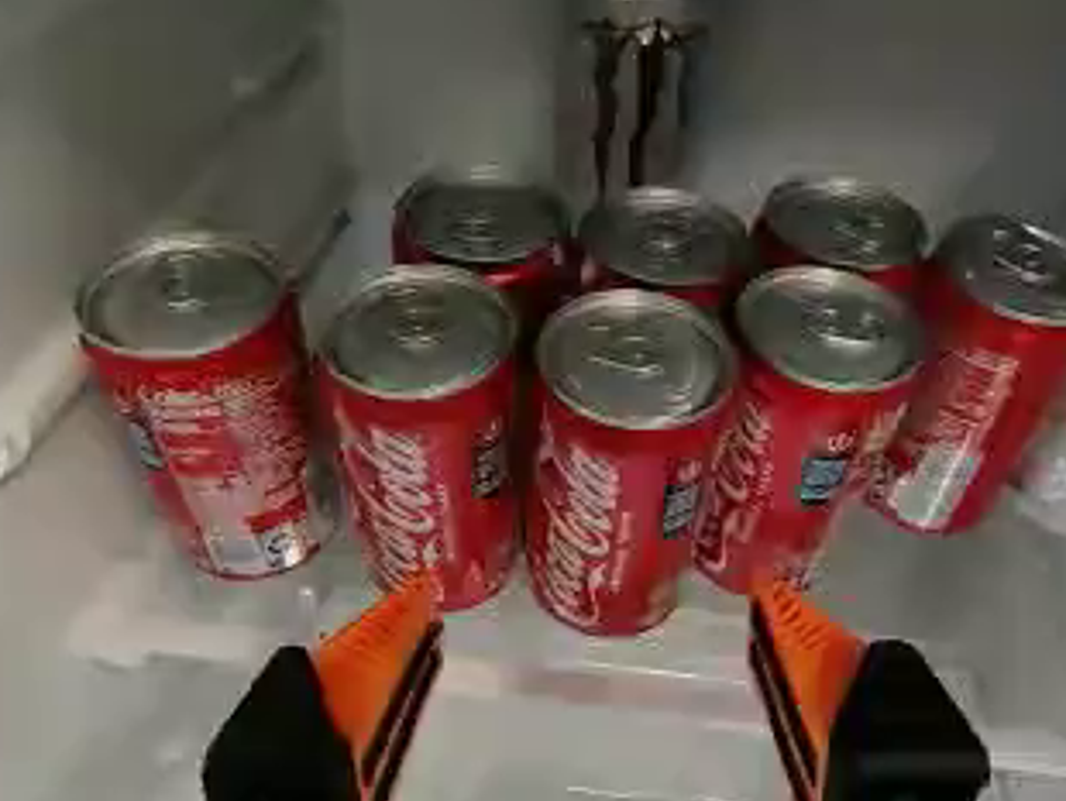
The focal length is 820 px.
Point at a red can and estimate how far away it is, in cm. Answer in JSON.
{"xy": [634, 362], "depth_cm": 21.8}
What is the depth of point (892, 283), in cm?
26.2
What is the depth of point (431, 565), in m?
0.253
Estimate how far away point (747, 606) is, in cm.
28.7
